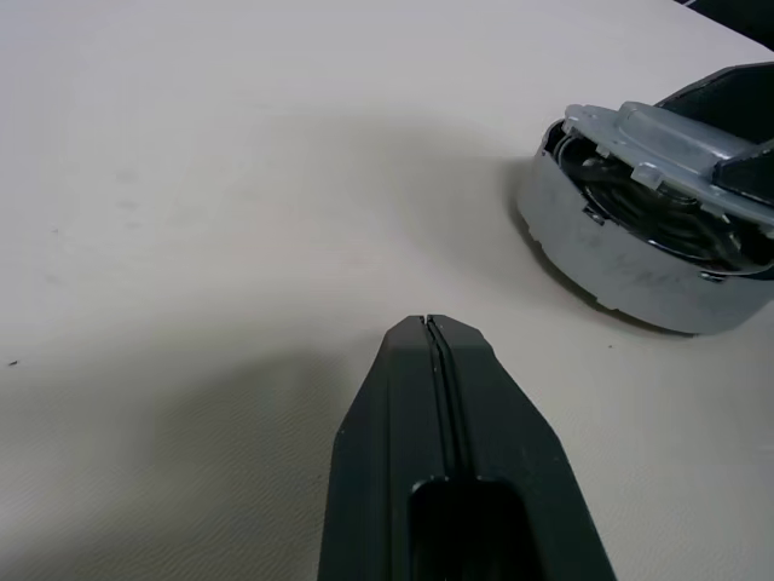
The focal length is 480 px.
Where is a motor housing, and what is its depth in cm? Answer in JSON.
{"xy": [646, 285], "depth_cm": 14.3}
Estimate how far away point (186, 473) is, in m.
0.092
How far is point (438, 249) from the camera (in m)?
0.156
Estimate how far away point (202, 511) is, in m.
0.089
